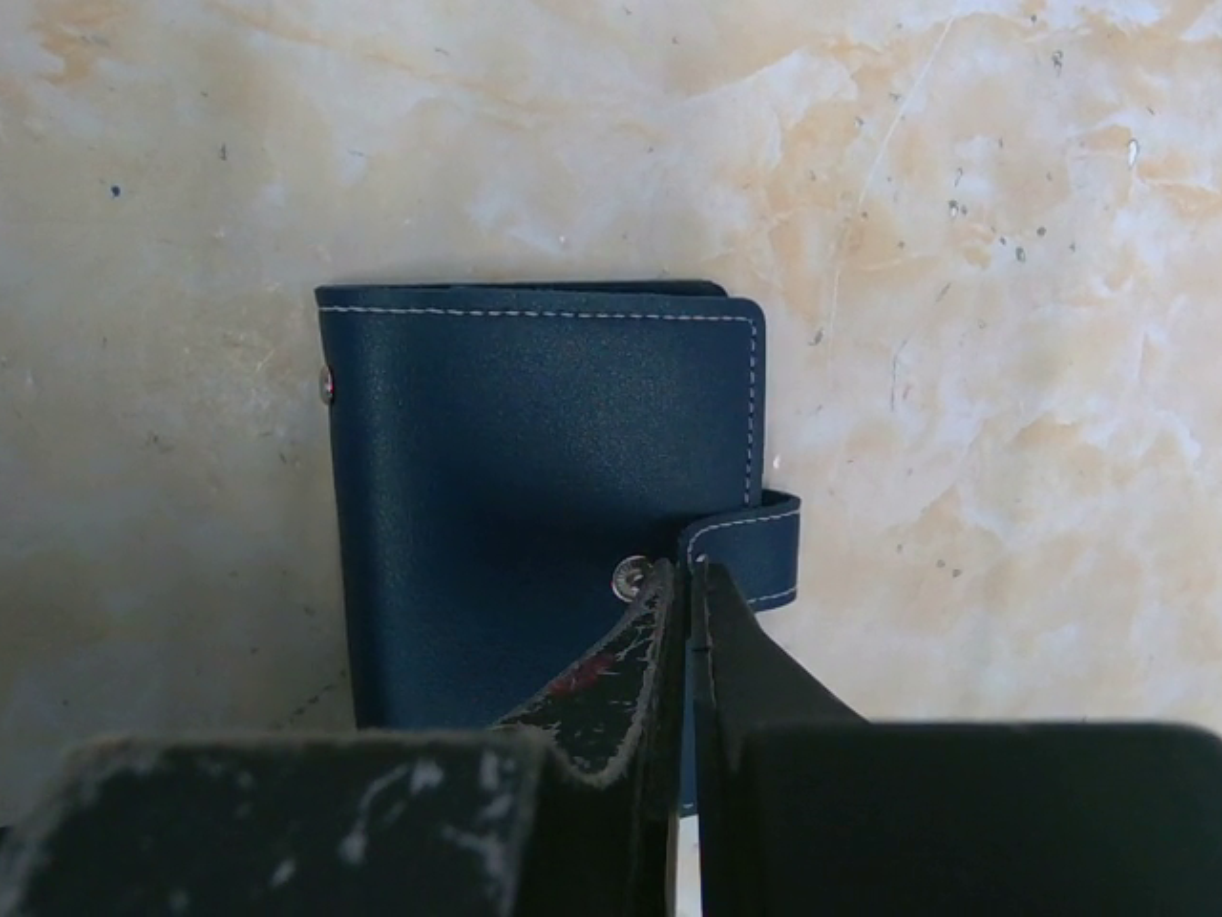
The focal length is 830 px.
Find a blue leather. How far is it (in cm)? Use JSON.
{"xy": [550, 409], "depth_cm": 14.5}
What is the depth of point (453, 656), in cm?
14.9
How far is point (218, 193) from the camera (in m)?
0.13
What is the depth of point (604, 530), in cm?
15.2
